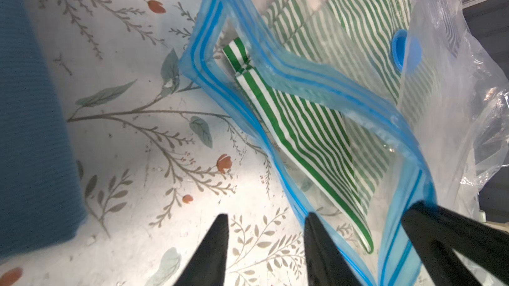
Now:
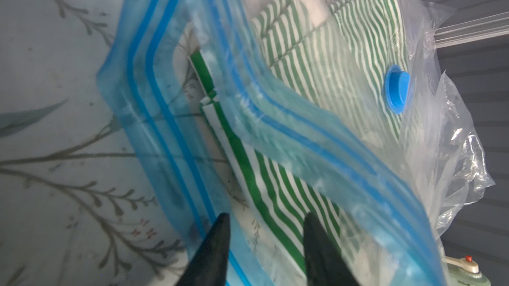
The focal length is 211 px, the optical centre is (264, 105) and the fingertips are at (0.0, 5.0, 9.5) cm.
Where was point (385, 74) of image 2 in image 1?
[390, 39]
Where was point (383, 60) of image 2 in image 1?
[388, 27]
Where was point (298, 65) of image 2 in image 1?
[301, 44]
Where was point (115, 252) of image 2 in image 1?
[172, 169]
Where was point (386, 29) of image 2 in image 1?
out of view
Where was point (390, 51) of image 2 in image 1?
[394, 18]
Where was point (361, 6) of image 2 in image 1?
out of view
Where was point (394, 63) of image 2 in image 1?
[401, 28]
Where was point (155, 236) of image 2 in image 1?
[195, 163]
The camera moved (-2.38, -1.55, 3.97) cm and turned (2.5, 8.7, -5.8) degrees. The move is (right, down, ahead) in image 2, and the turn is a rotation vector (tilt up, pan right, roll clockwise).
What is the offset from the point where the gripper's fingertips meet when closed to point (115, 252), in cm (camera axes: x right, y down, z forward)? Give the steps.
In image 1: (172, 169)
Lens distortion: small
Without the rotation = (172, 169) rotated by (-2.5, -8.7, 5.8) degrees = (122, 173)
Shift in y = 173 - 252 = -79 px
Pixels from centre = 173 - 105 = 68 px
Depth = (focal length * move down - pixels from centre * move ahead) / shift = (211 * (-1.55) - 68 * 3.97) / (-79) = (-327.05 - 269.96) / (-79) = -597.01 / (-79) = 7.6 cm
Right of the camera ~ -5.4 cm
Down from the camera ~ 5.0 cm
Offset = (right, down, depth) - fingertips = (-5.4, 5.0, 7.6) - (0.0, 5.0, 9.5) = (-5.4, 0.0, -1.9) cm
Between the fingers? no
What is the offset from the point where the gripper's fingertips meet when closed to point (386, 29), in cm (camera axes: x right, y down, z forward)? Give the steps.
In image 1: out of view, so can't triangulate
Depth ~ 25.7 cm
Right of the camera ~ 14.8 cm
Down from the camera ~ -8.6 cm
Offset = (right, down, depth) - fingertips = (14.8, -8.6, 25.7) - (0.0, 5.0, 9.5) = (14.8, -13.6, 16.2) cm
Between the fingers? no
